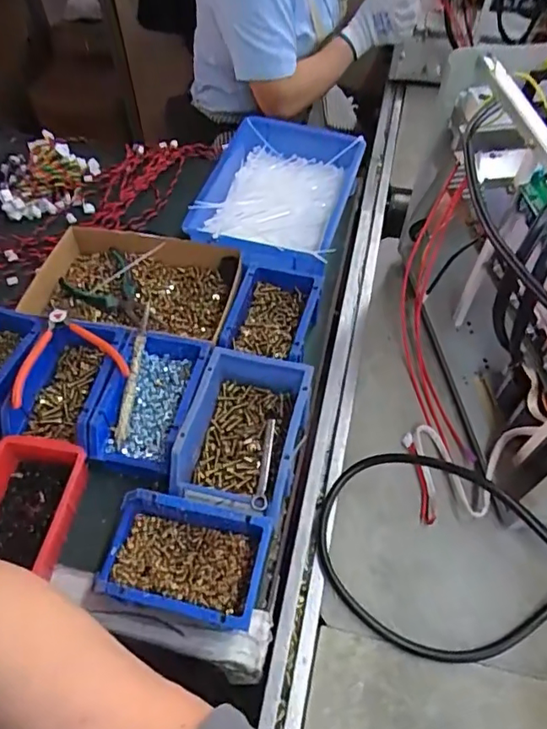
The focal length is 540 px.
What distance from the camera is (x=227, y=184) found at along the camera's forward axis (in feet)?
2.843

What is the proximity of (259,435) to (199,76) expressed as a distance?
0.859m

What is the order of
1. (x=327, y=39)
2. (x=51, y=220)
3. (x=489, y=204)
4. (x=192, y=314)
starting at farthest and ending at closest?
(x=327, y=39)
(x=51, y=220)
(x=192, y=314)
(x=489, y=204)

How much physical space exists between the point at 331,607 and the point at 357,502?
0.120m

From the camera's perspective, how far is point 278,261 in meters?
0.728

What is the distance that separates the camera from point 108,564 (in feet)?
1.746

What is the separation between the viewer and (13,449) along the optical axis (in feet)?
1.945

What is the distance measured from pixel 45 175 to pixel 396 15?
0.701 meters

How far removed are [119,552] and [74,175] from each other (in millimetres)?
653

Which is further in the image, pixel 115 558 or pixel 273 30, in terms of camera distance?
pixel 273 30

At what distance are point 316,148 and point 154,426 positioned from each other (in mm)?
547

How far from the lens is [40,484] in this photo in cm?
60.6

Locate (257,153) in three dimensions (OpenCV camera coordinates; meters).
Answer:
(-0.026, -0.350, 0.889)

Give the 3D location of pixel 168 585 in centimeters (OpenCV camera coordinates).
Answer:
(-10.3, 21.7, 52.7)

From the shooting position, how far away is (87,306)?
2.394 ft

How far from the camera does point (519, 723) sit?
51.0cm

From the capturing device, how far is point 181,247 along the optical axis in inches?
29.99

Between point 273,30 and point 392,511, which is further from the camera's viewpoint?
point 273,30

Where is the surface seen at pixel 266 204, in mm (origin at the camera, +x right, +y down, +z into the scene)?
(-11, -248, 835)

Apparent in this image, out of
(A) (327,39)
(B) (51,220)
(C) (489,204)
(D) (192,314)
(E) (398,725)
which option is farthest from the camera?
(A) (327,39)

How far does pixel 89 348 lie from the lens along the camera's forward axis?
684mm

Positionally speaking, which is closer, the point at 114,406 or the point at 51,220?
the point at 114,406

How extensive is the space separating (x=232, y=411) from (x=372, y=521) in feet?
0.682
